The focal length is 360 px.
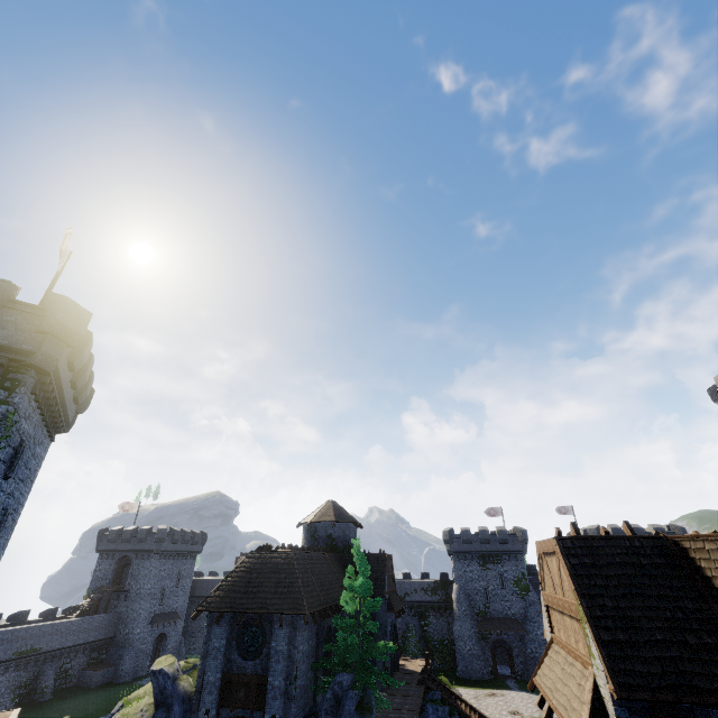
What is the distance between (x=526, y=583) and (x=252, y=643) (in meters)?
42.9

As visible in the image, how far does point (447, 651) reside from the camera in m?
49.8

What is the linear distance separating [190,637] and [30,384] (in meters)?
62.9

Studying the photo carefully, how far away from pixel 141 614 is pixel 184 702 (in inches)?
1466

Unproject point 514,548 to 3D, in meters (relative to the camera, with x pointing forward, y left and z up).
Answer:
(50.94, -22.05, -26.82)

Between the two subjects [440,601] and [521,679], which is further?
[440,601]

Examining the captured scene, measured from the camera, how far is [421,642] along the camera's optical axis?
50500 mm

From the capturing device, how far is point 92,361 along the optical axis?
2038cm

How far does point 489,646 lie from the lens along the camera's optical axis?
153ft

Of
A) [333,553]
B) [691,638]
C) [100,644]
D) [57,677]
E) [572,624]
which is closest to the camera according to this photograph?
[691,638]

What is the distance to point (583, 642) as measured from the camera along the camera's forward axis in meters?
9.70

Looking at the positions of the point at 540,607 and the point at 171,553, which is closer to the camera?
the point at 540,607

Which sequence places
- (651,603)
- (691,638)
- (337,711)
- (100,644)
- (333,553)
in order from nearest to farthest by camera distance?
1. (691,638)
2. (651,603)
3. (337,711)
4. (333,553)
5. (100,644)

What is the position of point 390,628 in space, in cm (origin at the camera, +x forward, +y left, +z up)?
(3062, -273, -2302)

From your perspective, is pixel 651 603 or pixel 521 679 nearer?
pixel 651 603

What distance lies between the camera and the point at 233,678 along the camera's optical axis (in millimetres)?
19938

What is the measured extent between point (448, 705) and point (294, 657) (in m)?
15.1

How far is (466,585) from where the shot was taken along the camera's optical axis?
166 ft

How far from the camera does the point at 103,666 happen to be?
4409 centimetres

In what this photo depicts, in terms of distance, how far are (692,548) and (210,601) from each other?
78.1 feet

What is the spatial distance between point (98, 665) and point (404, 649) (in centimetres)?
3947

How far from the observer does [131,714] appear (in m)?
20.1

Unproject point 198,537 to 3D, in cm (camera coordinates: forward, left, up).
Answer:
(5866, 2630, -2924)
